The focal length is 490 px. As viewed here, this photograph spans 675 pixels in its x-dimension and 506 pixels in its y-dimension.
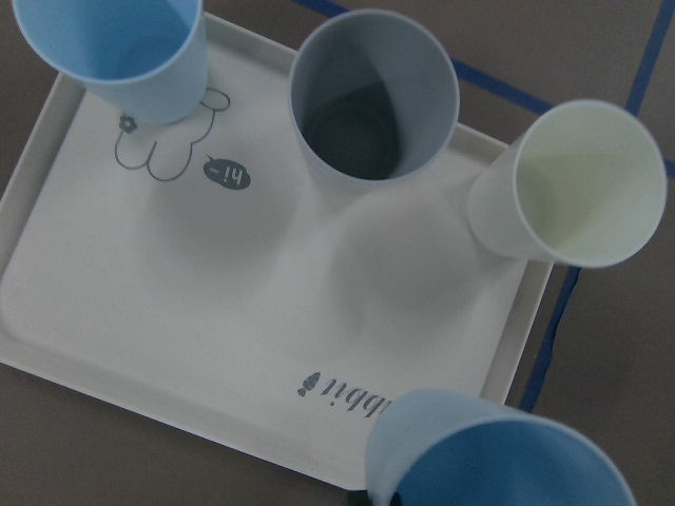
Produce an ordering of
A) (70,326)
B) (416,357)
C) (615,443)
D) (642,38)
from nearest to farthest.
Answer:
(70,326), (416,357), (615,443), (642,38)

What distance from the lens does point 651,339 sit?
0.366 m

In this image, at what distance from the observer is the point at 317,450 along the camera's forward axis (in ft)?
1.044

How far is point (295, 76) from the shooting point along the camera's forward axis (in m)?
0.233

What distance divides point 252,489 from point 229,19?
0.307 m

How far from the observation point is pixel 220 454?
1.012 ft

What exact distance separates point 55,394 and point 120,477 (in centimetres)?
6.4

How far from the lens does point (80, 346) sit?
11.74 inches

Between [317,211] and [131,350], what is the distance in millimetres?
147

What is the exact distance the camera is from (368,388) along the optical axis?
32.6 centimetres

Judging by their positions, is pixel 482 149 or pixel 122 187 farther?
pixel 482 149

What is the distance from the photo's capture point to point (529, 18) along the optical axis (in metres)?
0.366

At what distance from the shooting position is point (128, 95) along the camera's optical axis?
0.242m

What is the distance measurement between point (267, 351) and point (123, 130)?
0.551 feet

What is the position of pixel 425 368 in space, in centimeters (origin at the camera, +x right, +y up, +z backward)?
(5.9, -7.6, -33.2)

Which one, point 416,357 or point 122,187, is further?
point 416,357

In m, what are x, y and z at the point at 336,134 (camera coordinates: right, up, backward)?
(-0.001, 0.080, -0.323)

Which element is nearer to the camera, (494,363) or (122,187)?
(122,187)

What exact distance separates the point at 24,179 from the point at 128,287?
0.089 m

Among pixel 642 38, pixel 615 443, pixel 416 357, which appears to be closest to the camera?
pixel 416 357

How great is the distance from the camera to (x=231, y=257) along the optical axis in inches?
12.49

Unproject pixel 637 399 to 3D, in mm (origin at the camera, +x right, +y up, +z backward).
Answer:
(221, -106, -361)

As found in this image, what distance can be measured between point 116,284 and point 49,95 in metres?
0.123
